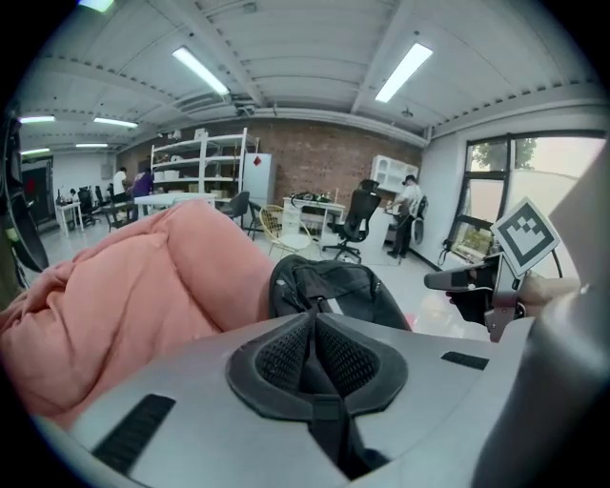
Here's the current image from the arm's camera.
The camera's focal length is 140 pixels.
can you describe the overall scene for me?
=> It's a wide fisheye view of a workshop or office with a brick wall, strip lights and big windows on the right. Pink fabric and a black bag are close to the camera, with a black-and-white square marker off to the right. A few people, chairs, tables and a white shelving unit are further back.
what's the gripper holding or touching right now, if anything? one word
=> Unclear
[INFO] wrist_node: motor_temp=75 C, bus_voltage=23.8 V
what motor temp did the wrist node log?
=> 75 C
Tell me the distance from the viewpoint to the distant shelves at (195, 162). [meters]
=> The depth is 2.6 metres.
I'd like the distance from the camera to the point at (265, 147). [meters]
=> The point at (265, 147) sits about 2.9 metres away.
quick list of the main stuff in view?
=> pink fabric, black bag, chairs, tables, shelves, people, windows
how far the point at (420, 157) from the distant shelves at (195, 162)
[meters]
=> Around 5.4 metres, point to point.
